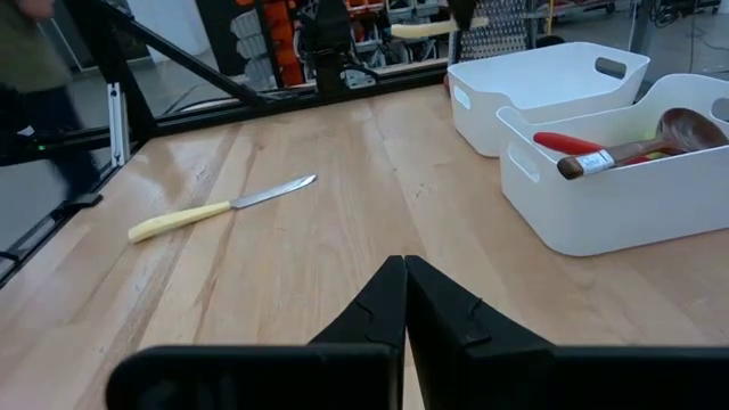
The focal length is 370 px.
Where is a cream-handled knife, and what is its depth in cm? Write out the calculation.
Pixel: (165, 222)
Edge pixels: (129, 235), (314, 175)
Apparent size = √((314 - 129)² + (235 - 175)²) = 194 px
Actual size ≈ 21.6 cm
Distance = focal length · actual size / apparent size = 370 · 21.6 / 194 = 41.2 cm
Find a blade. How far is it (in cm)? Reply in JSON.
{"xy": [264, 195], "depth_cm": 44.2}
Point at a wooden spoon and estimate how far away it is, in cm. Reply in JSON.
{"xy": [687, 134], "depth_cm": 30.7}
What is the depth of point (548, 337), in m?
0.234
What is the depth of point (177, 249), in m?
0.377
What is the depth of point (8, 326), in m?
0.319
